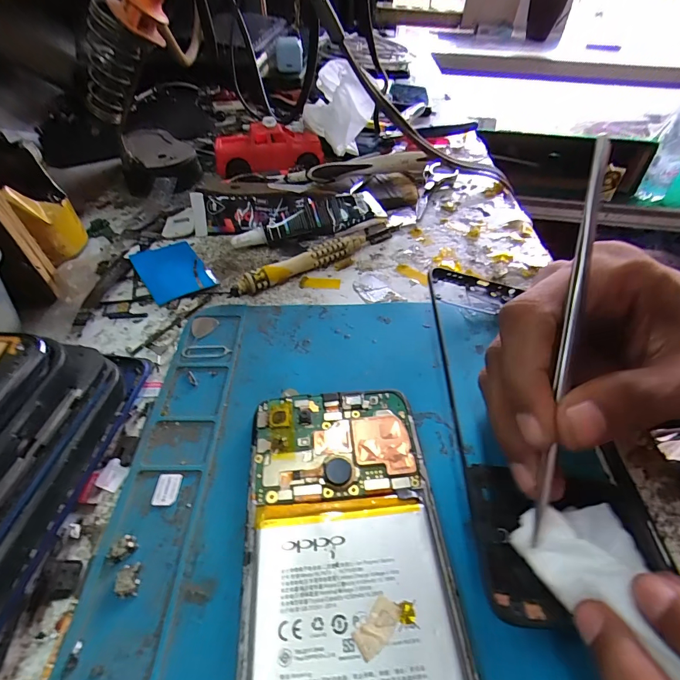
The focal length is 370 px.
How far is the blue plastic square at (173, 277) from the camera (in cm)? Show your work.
Edges: (129, 256), (218, 283)
Physical size parallel to the image plane ~ 6.2 cm
Apparent size = sqrt((218 - 129)**2 + (283 - 256)**2) = 93 px
Distance from the camera = focal length * physical size / apparent size = 370 * 6.2 / 93 = 24.7 cm
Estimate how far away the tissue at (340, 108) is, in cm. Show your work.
Edges: (346, 61), (317, 135)
Physical size parallel to the image plane ~ 7.3 cm
Apparent size = sqrt((346 - 317)**2 + (135 - 61)**2) = 79 px
Distance from the camera = focal length * physical size / apparent size = 370 * 7.3 / 79 = 34.2 cm
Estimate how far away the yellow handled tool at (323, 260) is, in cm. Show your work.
Edges: (230, 292), (401, 224)
Physical size parallel to the image plane ~ 12.5 cm
Apparent size = sqrt((401 - 230)**2 + (292 - 224)**2) = 184 px
Distance from the camera = focal length * physical size / apparent size = 370 * 12.5 / 184 = 25.1 cm
